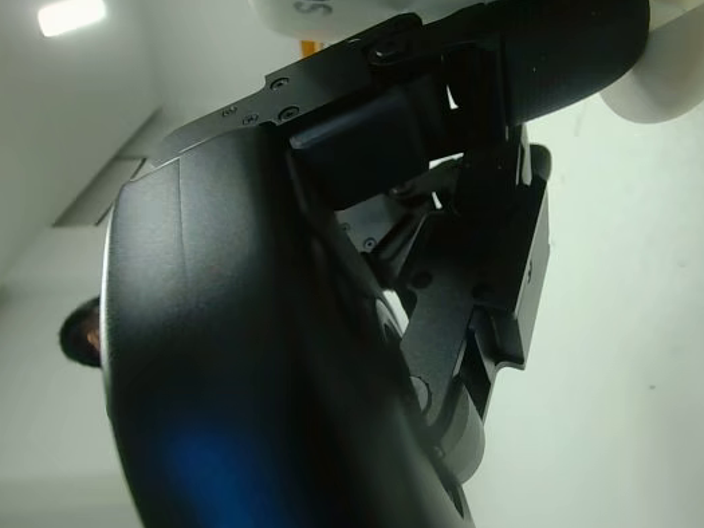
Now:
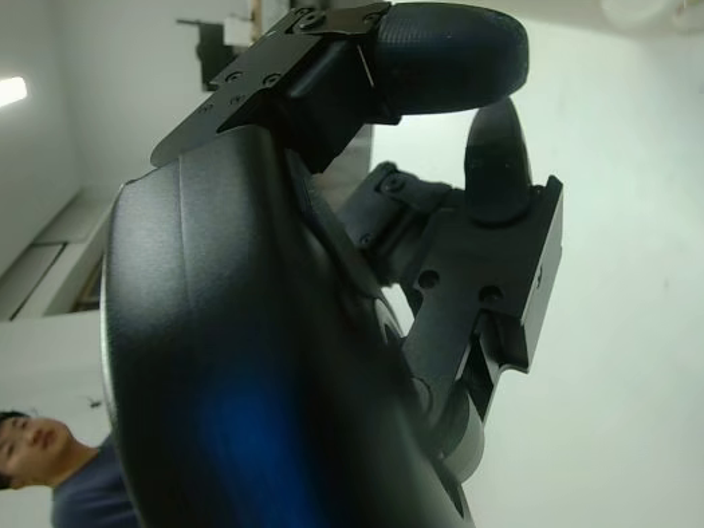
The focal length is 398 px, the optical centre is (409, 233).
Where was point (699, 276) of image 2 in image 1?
[647, 428]
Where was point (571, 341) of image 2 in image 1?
[523, 423]
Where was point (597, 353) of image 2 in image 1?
[545, 450]
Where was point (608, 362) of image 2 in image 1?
[554, 465]
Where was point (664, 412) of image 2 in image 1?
out of view
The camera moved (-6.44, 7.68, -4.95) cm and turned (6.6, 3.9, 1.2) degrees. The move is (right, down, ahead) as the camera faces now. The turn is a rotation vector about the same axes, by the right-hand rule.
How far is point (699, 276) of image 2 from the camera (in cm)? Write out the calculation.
In image 1: (647, 428)
Lens distortion: small
Without the rotation = (647, 428) rotated by (-6.6, -3.9, -1.2) degrees = (630, 474)
Disparity in y = 474 - 276 = 198 px
Pixels from centre = 474 - 233 = 241 px
Depth = (focal length · move down - pixels from centre · move ahead) / disparity = (398 · 7.68 - 241 · (-4.95)) / 198 = (3056.64 - (-1192.95)) / 198 = 4249.59 / 198 = 21.5 cm
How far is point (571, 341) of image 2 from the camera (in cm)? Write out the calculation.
In image 1: (523, 423)
Lens distortion: small
Without the rotation = (523, 423) rotated by (-6.6, -3.9, -1.2) degrees = (505, 476)
Disparity in y = 476 - 341 = 135 px
Pixels from centre = 476 - 233 = 243 px
Depth = (focal length · move down - pixels from centre · move ahead) / disparity = (398 · 7.68 - 243 · (-4.95)) / 135 = (3056.64 - (-1202.85)) / 135 = 4259.49 / 135 = 31.6 cm
